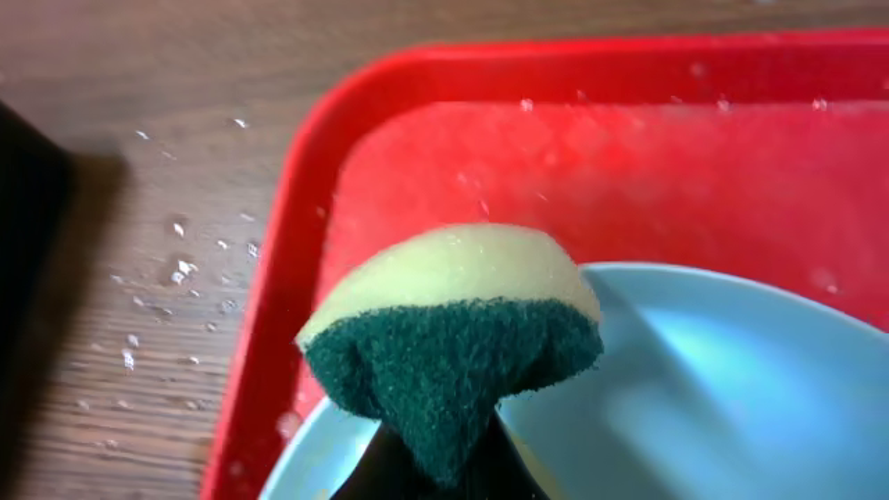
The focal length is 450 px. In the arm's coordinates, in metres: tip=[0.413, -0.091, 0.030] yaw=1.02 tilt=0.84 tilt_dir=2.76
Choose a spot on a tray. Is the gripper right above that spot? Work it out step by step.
Tray: at (686, 150)
Where the gripper would land: (440, 410)
Error right in the image ≈ 0.073 m
Error up in the image ≈ 0.079 m
Image right, in the arm's axes = (cos(yaw), sin(yaw)) = (cos(1.02), sin(1.02)) = (0.523, 0.852)
Image up, in the arm's axes = (-sin(yaw), cos(yaw)) = (-0.852, 0.523)
Move = error right · image right + error up · image up = 0.073 · (0.523, 0.852) + 0.079 · (-0.852, 0.523) = (-0.029, 0.104) m
Target = tip + move = (0.413, -0.091) + (-0.029, 0.104) = (0.384, 0.013) m
Distance to move = √((-0.029)² + 0.104²) = 0.108 m
Lined up (within 0.02 m)? 0.108 ≥ 0.02, so no
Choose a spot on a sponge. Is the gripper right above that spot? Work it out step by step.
Sponge: at (454, 325)
Where the gripper would land: (440, 410)
Error right in the image ≈ 0.009 m
Error up in the image ≈ 0.010 m
Image right, in the arm's axes = (cos(yaw), sin(yaw)) = (cos(1.02), sin(1.02)) = (0.523, 0.852)
Image up, in the arm's axes = (-sin(yaw), cos(yaw)) = (-0.852, 0.523)
Move = error right · image right + error up · image up = 0.009 · (0.523, 0.852) + 0.010 · (-0.852, 0.523) = (-0.004, 0.013) m
Target = tip + move = (0.413, -0.091) + (-0.004, 0.013) = (0.409, -0.078) m
Distance to move = √((-0.004)² + 0.013²) = 0.014 m
Lined up (within 0.02 m)? 0.014 < 0.02, so yes
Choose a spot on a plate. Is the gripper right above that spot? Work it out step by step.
Plate: at (727, 407)
Where the gripper would land: (440, 410)
Error right in the image ≈ 0.069 m
Error up in the image ≈ 0.001 m
Image right, in the arm's axes = (cos(yaw), sin(yaw)) = (cos(1.02), sin(1.02)) = (0.523, 0.852)
Image up, in the arm's axes = (-sin(yaw), cos(yaw)) = (-0.852, 0.523)
Move = error right · image right + error up · image up = 0.069 · (0.523, 0.852) + 0.001 · (-0.852, 0.523) = (0.035, 0.059) m
Target = tip + move = (0.413, -0.091) + (0.035, 0.059) = (0.448, -0.032) m
Distance to move = √(0.035² + 0.059²) = 0.069 m
Lined up (within 0.02 m)? 0.069 ≥ 0.02, so no
